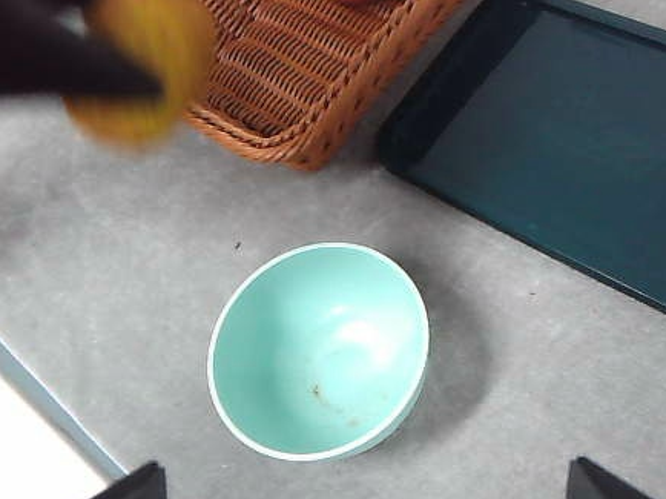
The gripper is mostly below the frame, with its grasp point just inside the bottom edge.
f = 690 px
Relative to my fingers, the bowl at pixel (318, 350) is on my left.
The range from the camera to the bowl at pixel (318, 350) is 41 cm.
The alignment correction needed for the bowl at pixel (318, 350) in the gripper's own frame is 3 cm to the left and 10 cm down.
